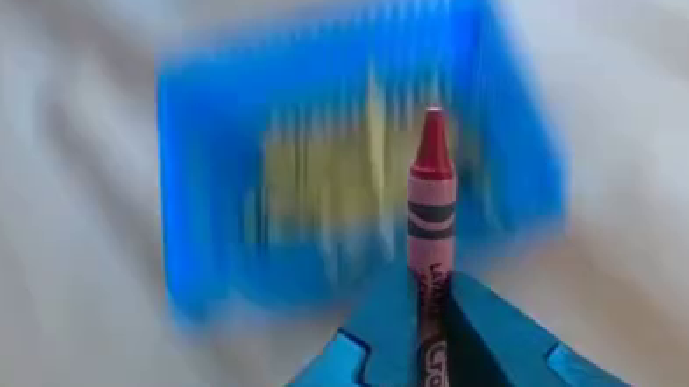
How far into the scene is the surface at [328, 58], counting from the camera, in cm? 27.3 centimeters
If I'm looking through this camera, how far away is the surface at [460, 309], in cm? 8.5 centimeters
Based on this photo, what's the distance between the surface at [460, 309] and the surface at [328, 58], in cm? 20.7 centimeters
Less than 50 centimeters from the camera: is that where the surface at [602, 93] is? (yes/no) yes
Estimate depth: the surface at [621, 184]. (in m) 0.246 meters
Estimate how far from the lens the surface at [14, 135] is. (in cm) 33.1 centimeters
